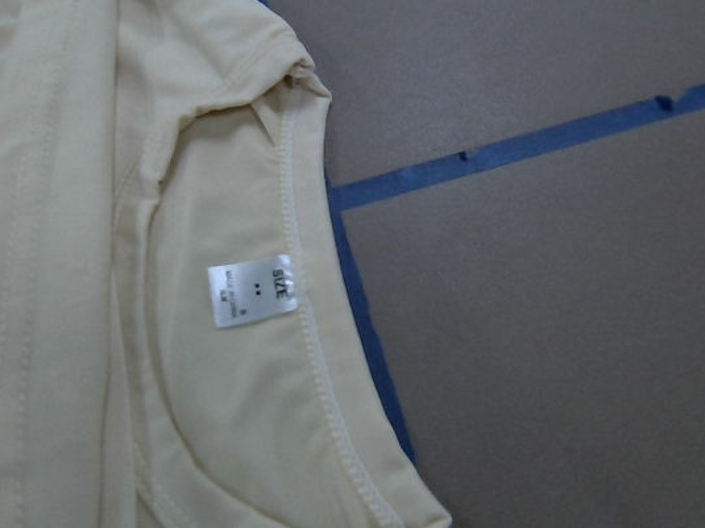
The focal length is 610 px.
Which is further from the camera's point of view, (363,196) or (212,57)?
(212,57)

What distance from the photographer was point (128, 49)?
9.87 inches

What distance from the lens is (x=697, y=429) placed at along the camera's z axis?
0.166 m

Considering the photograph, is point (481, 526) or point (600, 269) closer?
point (481, 526)

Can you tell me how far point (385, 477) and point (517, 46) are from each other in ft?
0.553

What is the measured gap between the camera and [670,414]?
0.555 ft

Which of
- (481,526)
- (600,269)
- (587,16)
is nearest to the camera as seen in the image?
(481,526)

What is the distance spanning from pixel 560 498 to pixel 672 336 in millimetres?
60

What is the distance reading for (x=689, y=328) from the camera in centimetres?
18.1

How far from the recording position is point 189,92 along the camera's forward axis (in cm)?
23.5

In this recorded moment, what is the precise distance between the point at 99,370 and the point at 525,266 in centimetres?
13.2

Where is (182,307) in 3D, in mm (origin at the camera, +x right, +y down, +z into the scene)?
(-53, 14, 192)

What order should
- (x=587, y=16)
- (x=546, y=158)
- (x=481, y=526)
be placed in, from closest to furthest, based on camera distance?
(x=481, y=526) → (x=546, y=158) → (x=587, y=16)

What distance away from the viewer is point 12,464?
161 millimetres

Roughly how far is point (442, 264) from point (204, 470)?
0.308 feet

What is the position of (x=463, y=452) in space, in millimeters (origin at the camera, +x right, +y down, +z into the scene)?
(30, 52, 168)

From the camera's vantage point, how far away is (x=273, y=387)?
0.177m

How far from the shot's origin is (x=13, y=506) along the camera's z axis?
0.516 ft

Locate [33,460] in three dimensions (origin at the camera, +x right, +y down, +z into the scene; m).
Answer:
(-0.084, 0.052, 0.162)

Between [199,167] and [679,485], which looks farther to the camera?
[199,167]

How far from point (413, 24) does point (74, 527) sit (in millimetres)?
210

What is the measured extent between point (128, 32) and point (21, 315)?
0.135 metres

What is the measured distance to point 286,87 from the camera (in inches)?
9.06
